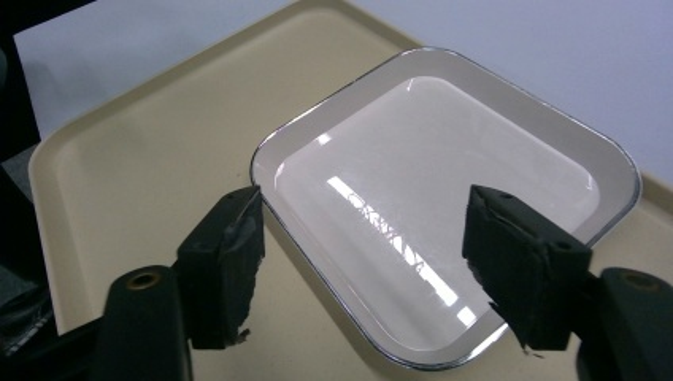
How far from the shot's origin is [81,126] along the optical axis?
25.6 centimetres

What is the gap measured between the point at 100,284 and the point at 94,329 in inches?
6.09

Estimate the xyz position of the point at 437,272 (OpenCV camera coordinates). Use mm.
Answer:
(48, 39, 164)

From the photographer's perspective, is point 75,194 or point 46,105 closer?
point 75,194

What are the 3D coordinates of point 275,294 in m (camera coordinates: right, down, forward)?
(-0.030, 0.052, 0.172)

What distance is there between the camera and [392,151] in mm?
206

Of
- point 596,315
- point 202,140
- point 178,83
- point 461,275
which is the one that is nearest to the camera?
point 596,315

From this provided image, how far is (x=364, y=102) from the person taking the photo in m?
0.230

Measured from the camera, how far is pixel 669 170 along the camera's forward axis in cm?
17.5

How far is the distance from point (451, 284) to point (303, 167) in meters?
0.106

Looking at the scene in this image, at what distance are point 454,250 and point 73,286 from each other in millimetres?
201

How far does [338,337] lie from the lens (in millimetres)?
156

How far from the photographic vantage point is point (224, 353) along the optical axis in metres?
0.162

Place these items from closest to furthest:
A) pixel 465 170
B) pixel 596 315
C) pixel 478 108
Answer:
pixel 596 315 < pixel 465 170 < pixel 478 108

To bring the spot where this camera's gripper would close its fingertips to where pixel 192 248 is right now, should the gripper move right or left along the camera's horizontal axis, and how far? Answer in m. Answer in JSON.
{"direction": "left", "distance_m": 0.037}

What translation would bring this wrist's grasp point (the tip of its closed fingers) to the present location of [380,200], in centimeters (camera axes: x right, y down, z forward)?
(1.5, -0.1, 7.8)

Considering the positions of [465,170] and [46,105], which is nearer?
[465,170]

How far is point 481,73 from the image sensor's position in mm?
209

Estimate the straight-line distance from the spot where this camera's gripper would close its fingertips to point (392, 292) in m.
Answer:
0.068

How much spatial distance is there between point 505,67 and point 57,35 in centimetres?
42.1

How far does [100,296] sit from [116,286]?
15.3 centimetres

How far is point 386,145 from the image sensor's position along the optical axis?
0.210 m

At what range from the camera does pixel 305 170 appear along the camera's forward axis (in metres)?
0.210

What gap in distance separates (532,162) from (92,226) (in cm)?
26.1

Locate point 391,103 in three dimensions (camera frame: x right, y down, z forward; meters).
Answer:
(0.036, -0.057, 0.227)

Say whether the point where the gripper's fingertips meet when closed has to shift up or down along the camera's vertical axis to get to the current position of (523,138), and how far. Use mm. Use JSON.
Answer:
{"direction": "up", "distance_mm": 36}

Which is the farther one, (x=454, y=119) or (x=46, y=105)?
(x=46, y=105)
